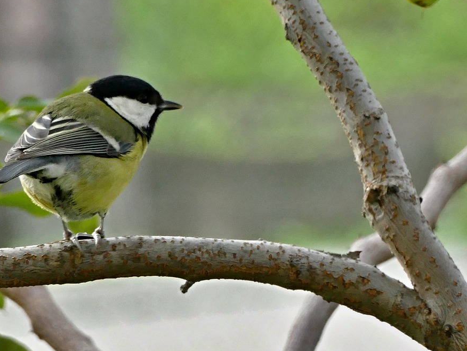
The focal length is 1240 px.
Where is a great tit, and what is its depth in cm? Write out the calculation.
Pixel: (85, 149)
Edges: (32, 199), (152, 87)
Span in the image = sqrt((152 - 32)^2 + (199 - 87)^2) = 164 px
Physical span: about 7.5 cm
Depth = focal length * physical span / span in the image = 1240 * 7.5 / 164 = 56.7 cm
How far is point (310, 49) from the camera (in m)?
0.431
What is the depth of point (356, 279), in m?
0.409
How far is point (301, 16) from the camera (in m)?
0.433
